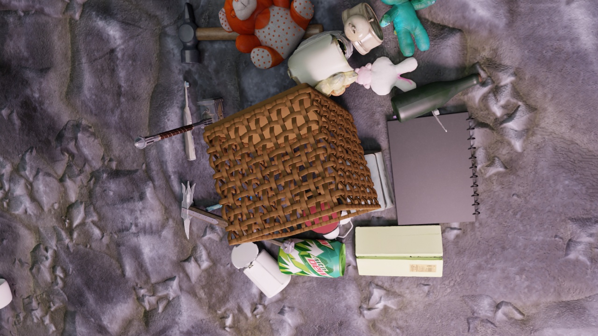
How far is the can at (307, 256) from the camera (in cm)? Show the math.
Edge pixels: (277, 256), (345, 259)
True size across the view ≈ 15.5 cm
Apparent size = sqrt((345 - 277)^2 + (259 - 256)^2) = 68 px
Focal length ≈ 430 px
Distance = focal length * true size / apparent size = 430 * 15.5 / 68 = 98.0 cm
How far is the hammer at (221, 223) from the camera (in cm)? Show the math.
Edge pixels: (182, 183), (291, 249)
True size across the view ≈ 29.8 cm
Apparent size = sqrt((291 - 182)^2 + (249 - 183)^2) = 127 px
Distance = focal length * true size / apparent size = 430 * 29.8 / 127 = 100.9 cm
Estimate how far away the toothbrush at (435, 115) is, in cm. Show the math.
Edge pixels: (434, 109), (444, 132)
True size across the view ≈ 4.6 cm
Apparent size = sqrt((444 - 434)^2 + (132 - 109)^2) = 25 px
Distance = focal length * true size / apparent size = 430 * 4.6 / 25 = 79.1 cm
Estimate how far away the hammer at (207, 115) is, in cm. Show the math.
Edge pixels: (135, 139), (222, 107)
True size across the view ≈ 18.3 cm
Apparent size = sqrt((222 - 135)^2 + (139 - 107)^2) = 93 px
Distance = focal length * true size / apparent size = 430 * 18.3 / 93 = 84.6 cm
